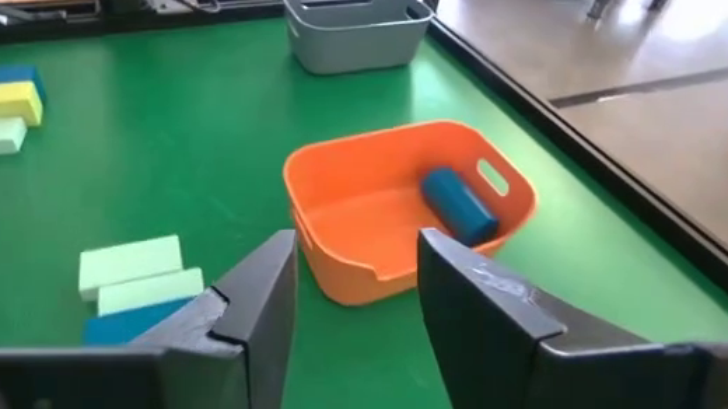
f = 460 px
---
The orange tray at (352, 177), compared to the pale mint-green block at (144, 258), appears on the right side in the image.
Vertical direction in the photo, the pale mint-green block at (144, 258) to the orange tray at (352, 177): up.
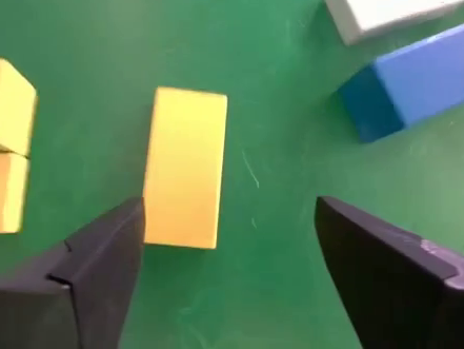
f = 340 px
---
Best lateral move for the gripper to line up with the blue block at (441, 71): right.
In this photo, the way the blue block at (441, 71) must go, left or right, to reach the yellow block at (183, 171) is left.
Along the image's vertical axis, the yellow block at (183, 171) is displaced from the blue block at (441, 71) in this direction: down.
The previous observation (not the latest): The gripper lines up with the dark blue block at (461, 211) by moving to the right.
